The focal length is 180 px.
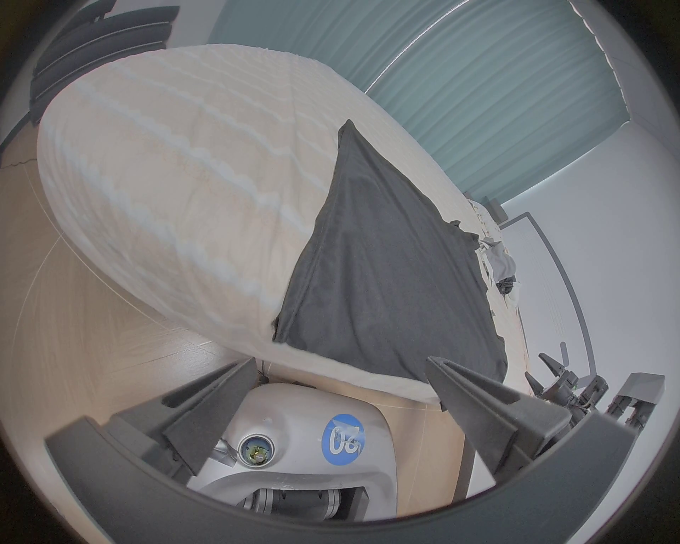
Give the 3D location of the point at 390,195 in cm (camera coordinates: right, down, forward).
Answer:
(9.2, -13.5, 30.4)

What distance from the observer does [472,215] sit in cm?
110.2

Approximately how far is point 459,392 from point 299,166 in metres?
0.24

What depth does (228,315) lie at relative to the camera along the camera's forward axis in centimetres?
16.1

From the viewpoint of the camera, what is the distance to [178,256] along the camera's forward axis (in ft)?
0.38

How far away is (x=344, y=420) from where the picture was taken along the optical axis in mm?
269

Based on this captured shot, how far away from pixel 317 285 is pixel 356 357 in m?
0.08

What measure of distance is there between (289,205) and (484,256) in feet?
2.75

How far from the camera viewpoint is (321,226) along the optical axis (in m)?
0.17

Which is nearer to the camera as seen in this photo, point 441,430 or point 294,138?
point 294,138

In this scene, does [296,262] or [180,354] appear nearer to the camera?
[296,262]

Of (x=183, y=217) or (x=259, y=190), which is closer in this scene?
(x=183, y=217)

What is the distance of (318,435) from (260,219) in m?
0.31

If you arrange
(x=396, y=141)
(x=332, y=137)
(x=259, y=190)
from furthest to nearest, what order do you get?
1. (x=396, y=141)
2. (x=332, y=137)
3. (x=259, y=190)

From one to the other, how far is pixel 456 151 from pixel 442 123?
0.29m

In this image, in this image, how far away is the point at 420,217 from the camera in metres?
0.35

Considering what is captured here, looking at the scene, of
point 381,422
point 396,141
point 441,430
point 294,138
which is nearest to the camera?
point 294,138

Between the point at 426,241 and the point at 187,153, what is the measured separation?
0.37m

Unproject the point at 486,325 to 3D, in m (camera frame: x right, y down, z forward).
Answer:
(0.383, 0.138, 0.390)

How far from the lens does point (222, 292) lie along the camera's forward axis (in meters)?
0.14

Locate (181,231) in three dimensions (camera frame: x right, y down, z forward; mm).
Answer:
(-119, -31, 112)

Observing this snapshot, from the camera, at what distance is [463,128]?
1120 mm

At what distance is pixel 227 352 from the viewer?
16.44 inches
